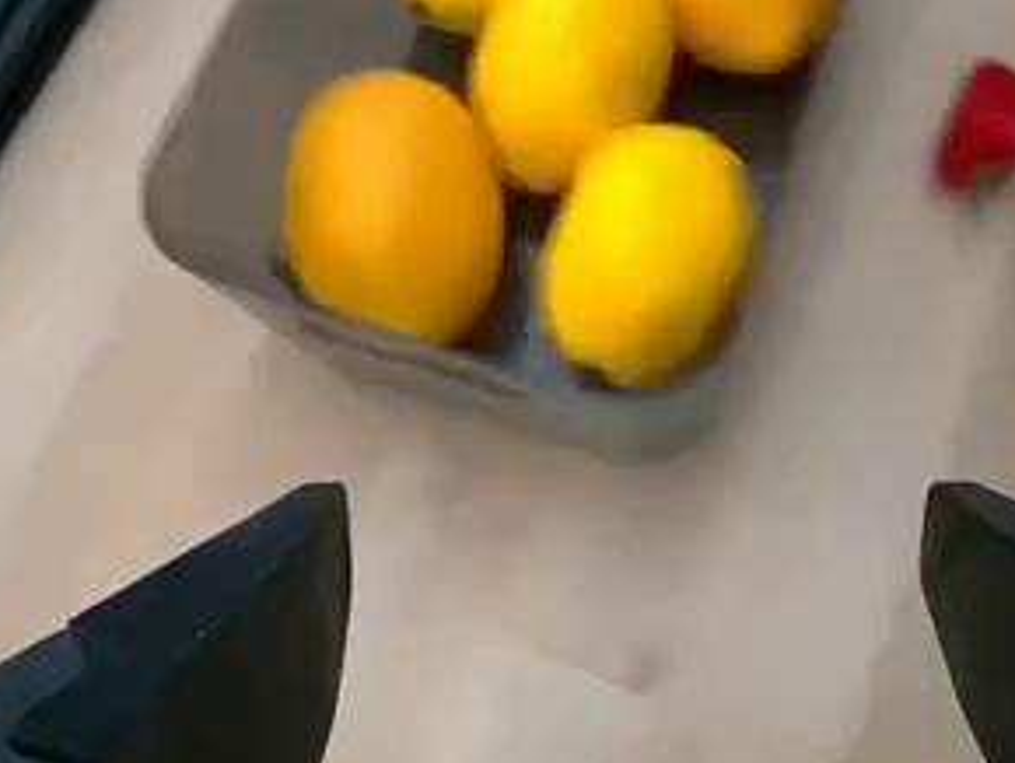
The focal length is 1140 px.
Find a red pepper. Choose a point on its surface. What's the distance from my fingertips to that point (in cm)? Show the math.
Where the fingertips would meet: pixel (643, 557), depth ≈ 11.0 cm
Red pepper: pixel (992, 134), depth ≈ 29.8 cm
Ahead = object depth − fingertip depth = 29.8 − 11.0 = 18.8 cm
Right of the fingertips ≈ 10.9 cm
Down from the fingertips ≈ -7.8 cm
Straight-line distance = √(ahead² + right² + down²) = √(18.8² + 10.9² + (-7.8)²) = 23.1 cm
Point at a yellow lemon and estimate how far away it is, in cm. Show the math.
Position in the image: (649, 246)
Opposite edges: (594, 370), (702, 135)
Size in pixels = √((702 − 594)² + (370 − 135)²) = 259 px
Real size ≈ 6.3 cm
Distance from the camera = focal length × real size ÷ size in pixels = 1140 × 6.3 ÷ 259 = 27.7 cm
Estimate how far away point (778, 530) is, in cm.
29.5
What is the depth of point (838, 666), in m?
0.283
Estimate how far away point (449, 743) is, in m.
0.288
